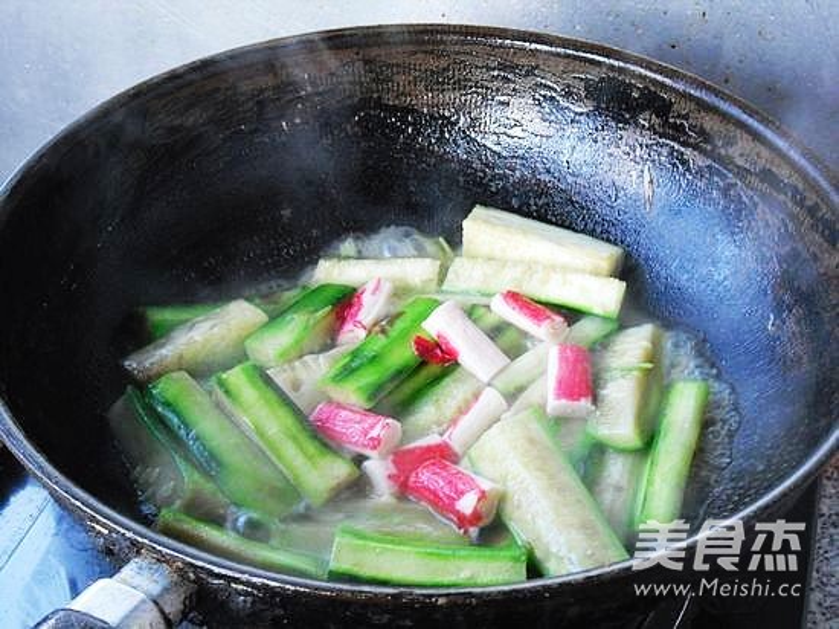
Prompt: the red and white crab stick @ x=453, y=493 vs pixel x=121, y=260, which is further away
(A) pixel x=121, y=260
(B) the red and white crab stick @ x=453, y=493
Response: A

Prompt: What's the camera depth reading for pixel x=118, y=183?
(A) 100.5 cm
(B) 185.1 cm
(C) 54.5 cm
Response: C

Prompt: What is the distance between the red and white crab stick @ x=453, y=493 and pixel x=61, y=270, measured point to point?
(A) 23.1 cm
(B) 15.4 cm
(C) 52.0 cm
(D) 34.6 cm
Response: B

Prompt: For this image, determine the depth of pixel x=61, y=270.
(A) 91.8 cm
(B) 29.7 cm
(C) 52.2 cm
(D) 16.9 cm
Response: C

